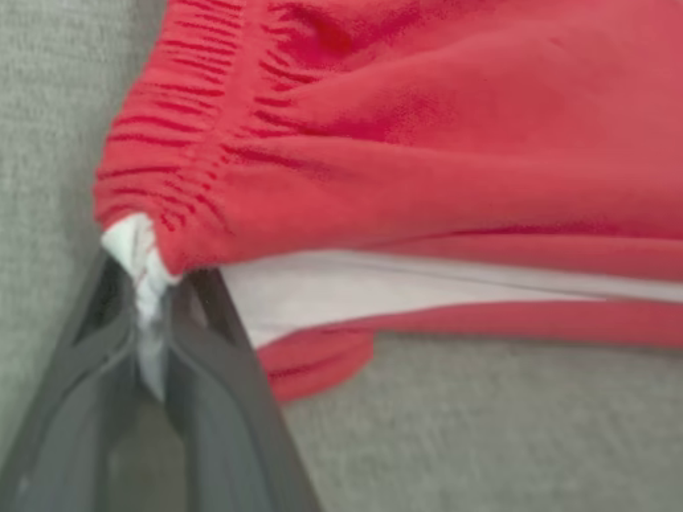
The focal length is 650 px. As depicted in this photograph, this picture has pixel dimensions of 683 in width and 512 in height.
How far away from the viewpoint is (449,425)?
0.120m

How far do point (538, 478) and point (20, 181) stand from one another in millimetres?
100

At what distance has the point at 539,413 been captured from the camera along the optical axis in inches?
5.21

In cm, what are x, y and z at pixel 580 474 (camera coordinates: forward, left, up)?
(12.9, -4.0, -3.8)

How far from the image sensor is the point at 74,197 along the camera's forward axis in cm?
9.9

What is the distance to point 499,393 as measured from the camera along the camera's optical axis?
13.0 centimetres

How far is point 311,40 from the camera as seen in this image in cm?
15.0

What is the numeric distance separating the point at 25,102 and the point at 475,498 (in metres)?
0.101

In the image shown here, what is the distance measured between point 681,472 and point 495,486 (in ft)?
0.151

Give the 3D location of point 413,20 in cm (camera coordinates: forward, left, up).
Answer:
(17.1, -1.8, 6.0)

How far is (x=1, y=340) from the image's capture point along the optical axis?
8.1 cm

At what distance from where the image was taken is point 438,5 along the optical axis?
0.178 metres

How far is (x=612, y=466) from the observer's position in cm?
13.5

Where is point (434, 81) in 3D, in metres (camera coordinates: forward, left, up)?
(0.154, -0.020, 0.039)

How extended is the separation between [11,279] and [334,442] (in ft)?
0.183

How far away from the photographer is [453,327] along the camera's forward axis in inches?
5.22
